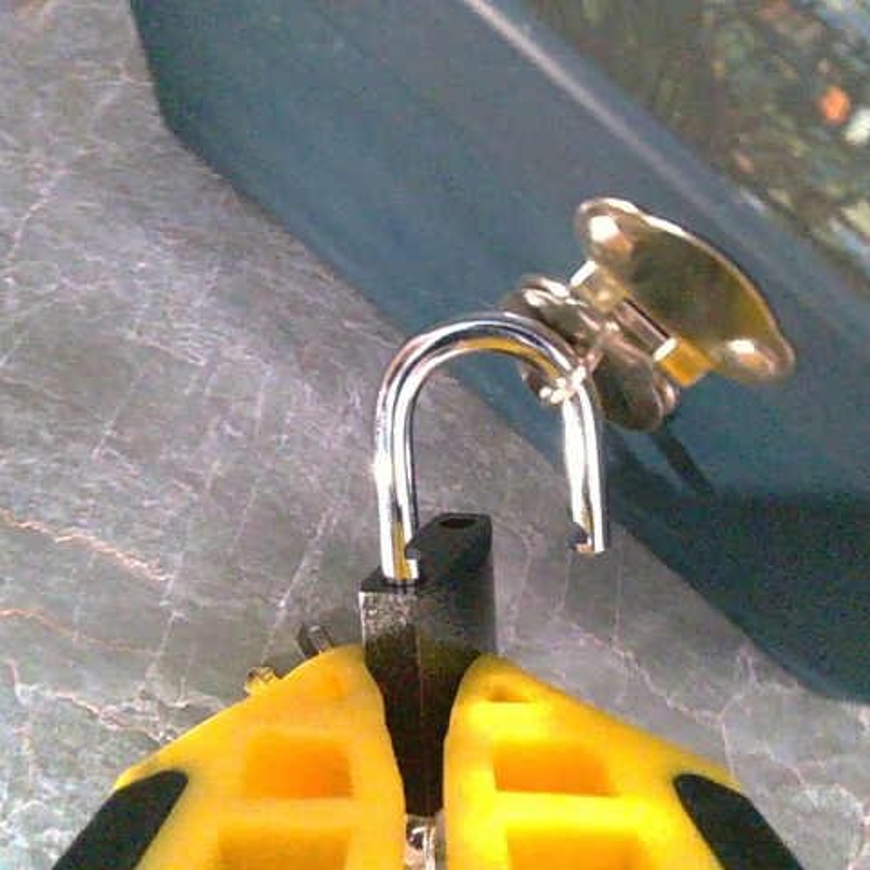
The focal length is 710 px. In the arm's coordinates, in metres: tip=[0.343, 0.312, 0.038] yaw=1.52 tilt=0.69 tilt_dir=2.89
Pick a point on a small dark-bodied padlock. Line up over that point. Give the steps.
Small dark-bodied padlock: pixel (426, 602)
Where the gripper would land: (410, 676)
Error right in the image ≈ -0.003 m
Error up in the image ≈ 0.013 m
Image right, in the arm's axes = (cos(yaw), sin(yaw)) = (cos(1.52), sin(1.52)) = (0.051, 0.999)
Image up, in the arm's axes = (-sin(yaw), cos(yaw)) = (-0.999, 0.051)
Move = error right × image right + error up × image up = -0.003 × (0.051, 0.999) + 0.013 × (-0.999, 0.051) = (-0.013, -0.002) m
Target = tip + move = (0.343, 0.312) + (-0.013, -0.002) = (0.330, 0.310) m
Length of the move = √((-0.013)² + (-0.002)²) = 0.013 m
Already lined up (within 0.02 m)? 0.013 < 0.02, so yes
